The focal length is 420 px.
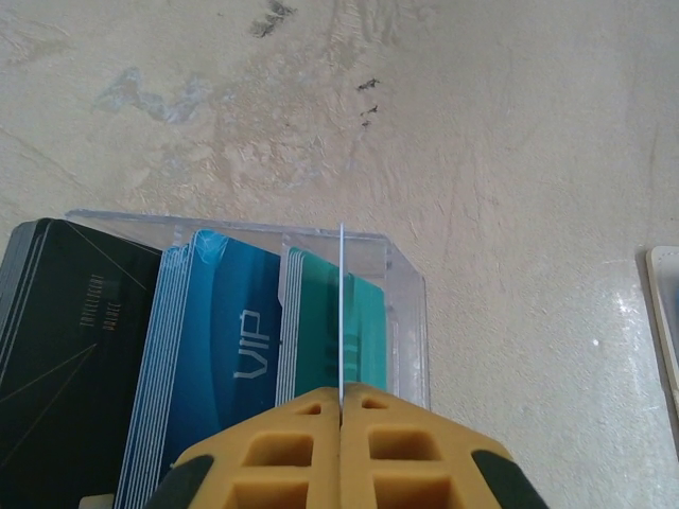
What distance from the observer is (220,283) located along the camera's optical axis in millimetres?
124

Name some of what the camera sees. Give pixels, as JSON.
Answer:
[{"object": "thin teal card", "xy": [342, 308]}]

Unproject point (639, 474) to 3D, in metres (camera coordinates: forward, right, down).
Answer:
(0.148, 0.110, 0.080)

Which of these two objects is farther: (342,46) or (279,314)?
(342,46)

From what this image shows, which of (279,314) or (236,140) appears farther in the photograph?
(236,140)

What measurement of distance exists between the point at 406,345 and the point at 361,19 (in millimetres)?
182

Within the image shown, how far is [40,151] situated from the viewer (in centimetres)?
21.2

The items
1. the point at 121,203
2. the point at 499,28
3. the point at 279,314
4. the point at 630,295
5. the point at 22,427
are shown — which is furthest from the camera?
the point at 499,28

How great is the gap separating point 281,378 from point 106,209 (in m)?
0.14

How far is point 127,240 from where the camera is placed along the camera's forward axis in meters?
0.13

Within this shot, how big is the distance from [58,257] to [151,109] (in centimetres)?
13.4

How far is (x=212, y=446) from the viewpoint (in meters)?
0.07

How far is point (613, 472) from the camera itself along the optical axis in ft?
0.49

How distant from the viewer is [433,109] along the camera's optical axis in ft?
0.68

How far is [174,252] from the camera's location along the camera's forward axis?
0.12 m

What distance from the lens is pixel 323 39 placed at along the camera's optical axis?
0.750ft

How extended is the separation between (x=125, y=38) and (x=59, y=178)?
94mm

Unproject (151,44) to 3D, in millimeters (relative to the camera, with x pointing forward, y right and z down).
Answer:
(234, -105, -119)
